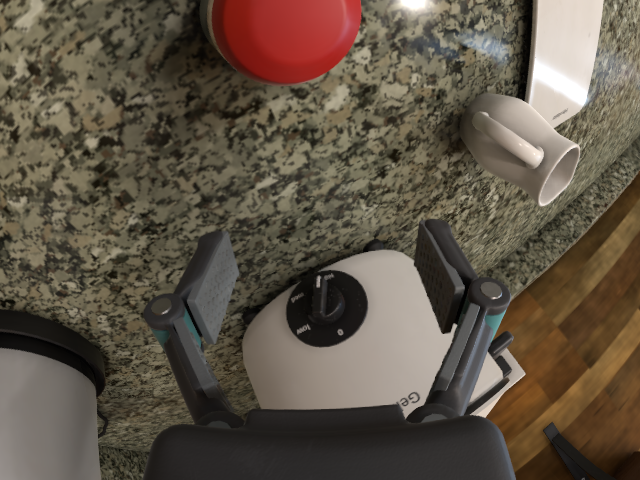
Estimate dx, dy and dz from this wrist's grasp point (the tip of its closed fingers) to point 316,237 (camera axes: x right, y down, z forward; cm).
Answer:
(-0.5, -0.9, 14.6)

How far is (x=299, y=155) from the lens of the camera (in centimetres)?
21.5

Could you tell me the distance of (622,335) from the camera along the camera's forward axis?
0.420 meters

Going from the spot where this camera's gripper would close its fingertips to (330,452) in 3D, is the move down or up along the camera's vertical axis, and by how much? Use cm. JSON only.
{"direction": "down", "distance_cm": 3.0}

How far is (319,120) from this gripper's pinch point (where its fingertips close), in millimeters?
108

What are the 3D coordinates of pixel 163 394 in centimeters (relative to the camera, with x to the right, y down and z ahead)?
(-21.5, 21.2, 36.6)

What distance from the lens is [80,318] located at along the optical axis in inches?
8.55

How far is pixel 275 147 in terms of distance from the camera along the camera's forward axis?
20.2cm

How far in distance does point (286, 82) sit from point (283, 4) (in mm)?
33

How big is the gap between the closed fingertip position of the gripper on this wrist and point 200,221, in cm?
11.9

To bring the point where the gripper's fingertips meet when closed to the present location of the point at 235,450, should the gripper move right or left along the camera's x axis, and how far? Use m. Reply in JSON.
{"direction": "left", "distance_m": 0.017}

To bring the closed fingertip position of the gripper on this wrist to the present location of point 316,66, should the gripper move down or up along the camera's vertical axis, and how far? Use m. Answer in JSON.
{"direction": "up", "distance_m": 0.076}

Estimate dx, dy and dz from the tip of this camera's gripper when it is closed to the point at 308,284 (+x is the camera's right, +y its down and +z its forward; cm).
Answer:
(-1.2, 3.3, 14.7)

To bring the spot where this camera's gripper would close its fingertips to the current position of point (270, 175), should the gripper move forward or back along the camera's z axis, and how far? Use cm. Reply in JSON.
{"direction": "forward", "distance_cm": 8.0}

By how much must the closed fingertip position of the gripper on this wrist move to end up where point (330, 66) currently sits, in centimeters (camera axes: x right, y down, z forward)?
(0.2, -7.8, -1.7)

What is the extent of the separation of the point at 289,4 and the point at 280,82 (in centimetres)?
3.3

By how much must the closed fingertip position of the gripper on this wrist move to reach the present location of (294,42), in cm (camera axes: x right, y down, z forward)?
(-1.1, -8.0, -3.4)

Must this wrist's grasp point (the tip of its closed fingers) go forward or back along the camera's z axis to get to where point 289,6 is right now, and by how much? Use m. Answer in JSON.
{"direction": "back", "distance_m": 0.045}

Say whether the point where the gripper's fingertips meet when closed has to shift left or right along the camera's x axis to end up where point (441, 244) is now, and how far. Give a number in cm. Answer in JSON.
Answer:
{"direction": "right", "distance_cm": 4.4}

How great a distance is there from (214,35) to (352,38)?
5.5 cm
